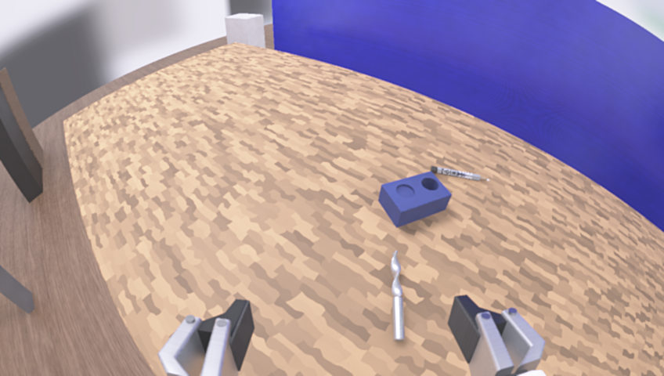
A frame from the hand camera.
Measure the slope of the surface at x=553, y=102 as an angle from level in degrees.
90°

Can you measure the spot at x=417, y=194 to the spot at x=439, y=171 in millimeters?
90 mm

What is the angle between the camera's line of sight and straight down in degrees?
46°

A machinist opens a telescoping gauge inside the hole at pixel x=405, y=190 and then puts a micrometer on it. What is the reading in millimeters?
23 mm

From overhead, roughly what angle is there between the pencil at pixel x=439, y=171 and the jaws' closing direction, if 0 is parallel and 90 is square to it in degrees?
12°

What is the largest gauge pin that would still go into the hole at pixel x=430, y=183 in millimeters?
23 mm

